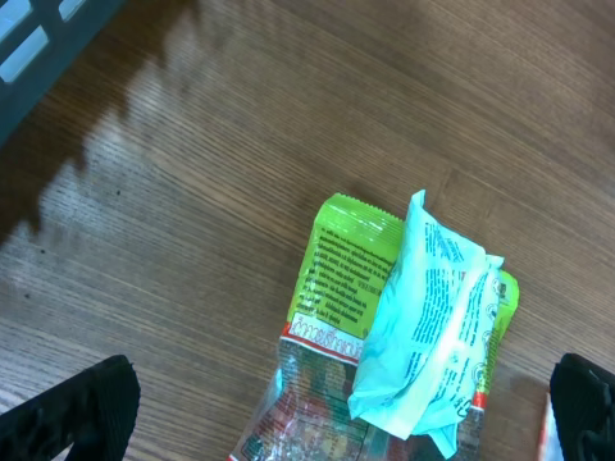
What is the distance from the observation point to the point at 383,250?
231 millimetres

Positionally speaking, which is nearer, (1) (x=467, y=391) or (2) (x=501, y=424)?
(1) (x=467, y=391)

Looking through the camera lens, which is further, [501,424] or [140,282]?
[501,424]

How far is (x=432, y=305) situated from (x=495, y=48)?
0.707ft

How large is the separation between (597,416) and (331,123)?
22.0 cm

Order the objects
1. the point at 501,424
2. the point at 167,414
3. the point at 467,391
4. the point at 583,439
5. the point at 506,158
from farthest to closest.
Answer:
1. the point at 506,158
2. the point at 501,424
3. the point at 167,414
4. the point at 467,391
5. the point at 583,439

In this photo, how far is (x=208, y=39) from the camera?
258 millimetres

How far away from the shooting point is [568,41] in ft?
1.034

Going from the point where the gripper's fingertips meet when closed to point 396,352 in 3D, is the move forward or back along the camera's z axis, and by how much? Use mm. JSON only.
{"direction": "forward", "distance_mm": 98}

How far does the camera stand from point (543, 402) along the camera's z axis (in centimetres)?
25.4

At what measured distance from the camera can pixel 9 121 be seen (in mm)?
214

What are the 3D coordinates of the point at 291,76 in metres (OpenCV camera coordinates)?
(-0.009, -0.097, 0.264)

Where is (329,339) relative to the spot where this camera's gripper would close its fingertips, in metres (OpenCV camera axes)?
(0.004, 0.023, 0.121)

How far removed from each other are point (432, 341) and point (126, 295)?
15.6cm

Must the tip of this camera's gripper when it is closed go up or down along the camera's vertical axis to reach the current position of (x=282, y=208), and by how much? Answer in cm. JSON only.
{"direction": "up", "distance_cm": 4.7}

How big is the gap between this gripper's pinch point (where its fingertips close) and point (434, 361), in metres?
0.113

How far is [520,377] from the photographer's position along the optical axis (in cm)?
25.5

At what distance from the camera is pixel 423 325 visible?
197 millimetres

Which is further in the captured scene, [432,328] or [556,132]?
[556,132]

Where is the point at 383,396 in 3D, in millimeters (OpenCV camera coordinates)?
(35, 76, 186)

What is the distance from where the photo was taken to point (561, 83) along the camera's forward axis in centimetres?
30.6

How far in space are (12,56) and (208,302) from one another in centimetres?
13.6

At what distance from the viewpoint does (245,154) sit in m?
0.248

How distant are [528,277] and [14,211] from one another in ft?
0.993

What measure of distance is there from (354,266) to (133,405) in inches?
5.72

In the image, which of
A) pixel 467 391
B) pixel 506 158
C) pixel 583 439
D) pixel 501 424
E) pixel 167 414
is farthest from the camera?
pixel 506 158

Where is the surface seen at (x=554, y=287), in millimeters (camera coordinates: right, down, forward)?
(171, 40, 271)
